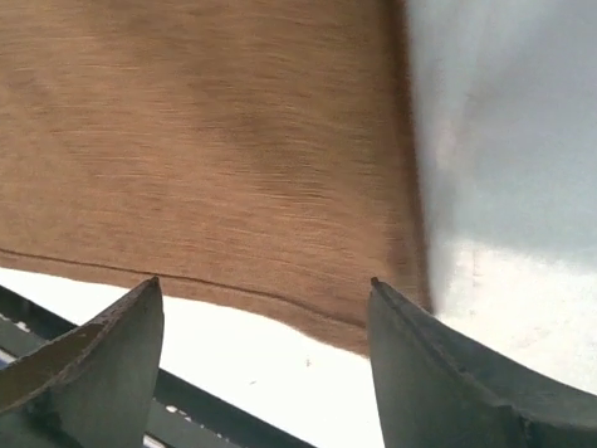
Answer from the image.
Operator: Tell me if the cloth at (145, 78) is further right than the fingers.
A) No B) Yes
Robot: A
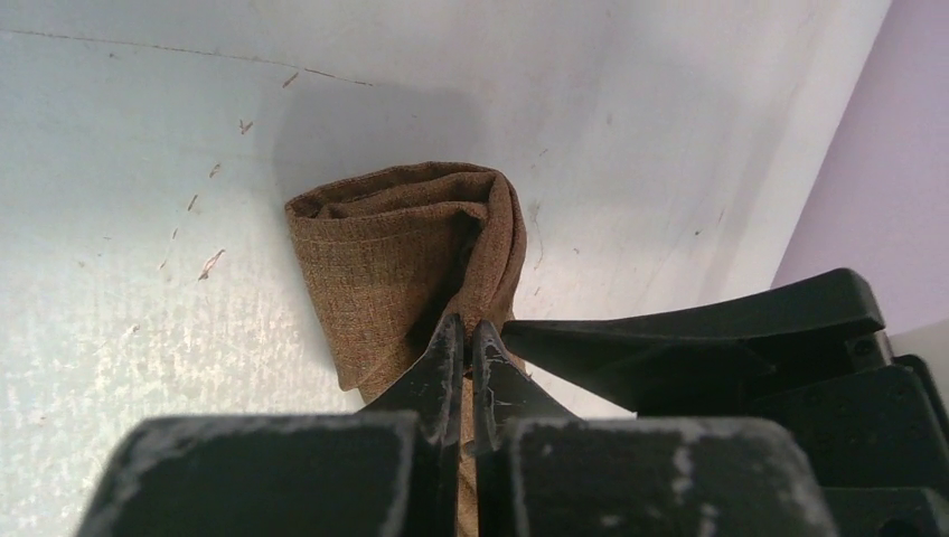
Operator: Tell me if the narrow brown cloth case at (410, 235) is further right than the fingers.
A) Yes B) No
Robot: B
